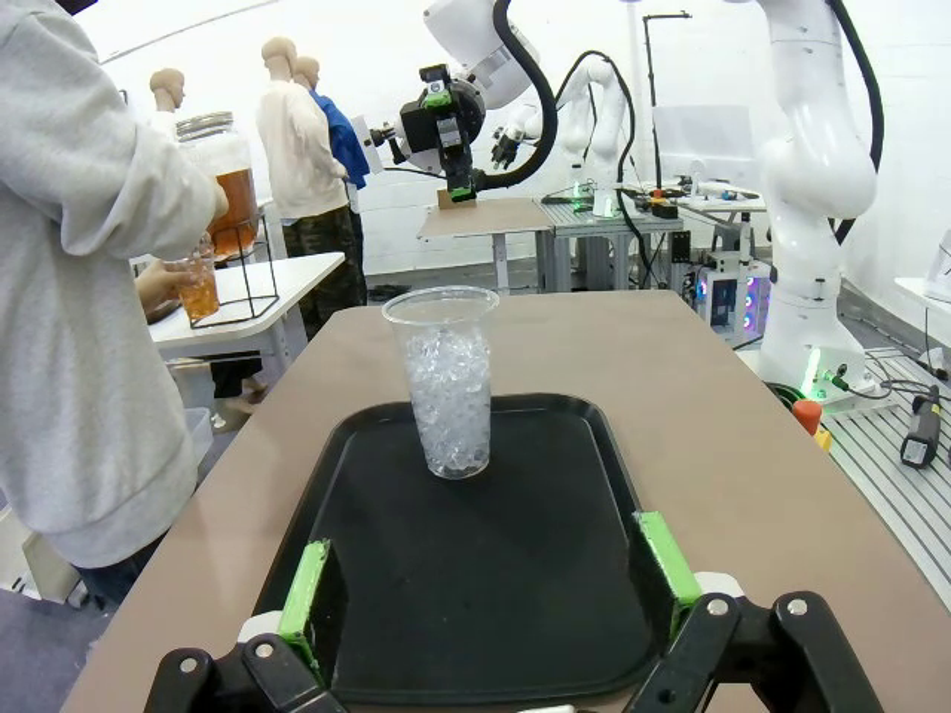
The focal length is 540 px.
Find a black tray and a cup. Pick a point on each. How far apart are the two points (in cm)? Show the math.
Black tray: at (494, 594), depth ≈ 33.6 cm
Cup: at (450, 386), depth ≈ 41.1 cm
Offset in the image plane ≈ 13.9 cm
Depth offset = 41.1 − 33.6 = 7.5 cm
Straight-line distance = √(offset in the image plane² + depth offset²) = √(13.9² + 7.5²) = 15.8 cm
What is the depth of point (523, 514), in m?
0.406
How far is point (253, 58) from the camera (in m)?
3.332
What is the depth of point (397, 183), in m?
3.833
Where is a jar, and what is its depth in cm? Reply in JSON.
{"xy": [210, 141], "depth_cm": 79.9}
